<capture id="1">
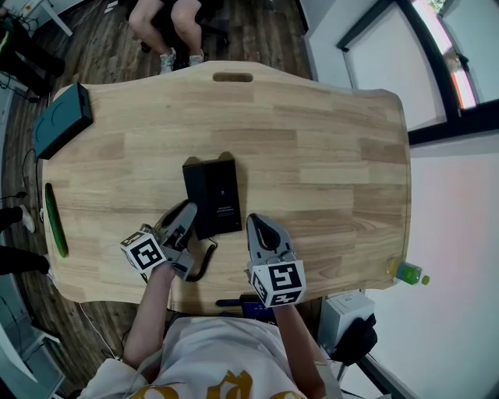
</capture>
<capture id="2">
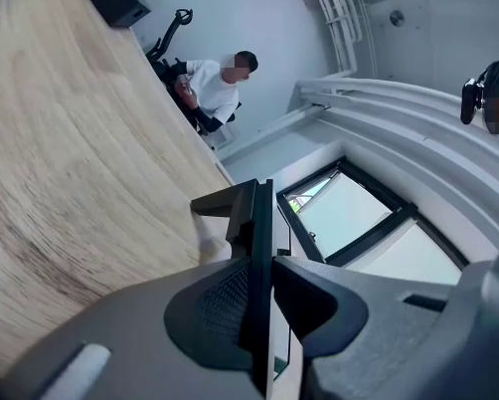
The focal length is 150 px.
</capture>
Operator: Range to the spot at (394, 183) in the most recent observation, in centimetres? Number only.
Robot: 89
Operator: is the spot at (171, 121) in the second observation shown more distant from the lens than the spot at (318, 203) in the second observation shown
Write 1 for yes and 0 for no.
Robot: 0
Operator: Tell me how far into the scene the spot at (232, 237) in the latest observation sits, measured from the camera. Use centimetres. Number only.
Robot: 12
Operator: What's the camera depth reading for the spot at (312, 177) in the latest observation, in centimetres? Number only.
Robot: 150
